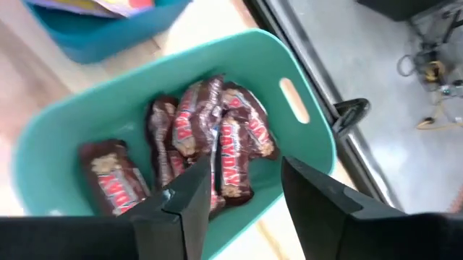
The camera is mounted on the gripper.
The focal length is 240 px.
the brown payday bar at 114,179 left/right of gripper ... left
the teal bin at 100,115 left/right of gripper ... left
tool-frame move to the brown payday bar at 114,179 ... left: 0.099 m, down: 0.044 m, forward: 0.059 m
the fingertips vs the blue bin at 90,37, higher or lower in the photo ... lower
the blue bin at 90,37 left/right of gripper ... left
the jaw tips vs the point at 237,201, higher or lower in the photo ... higher
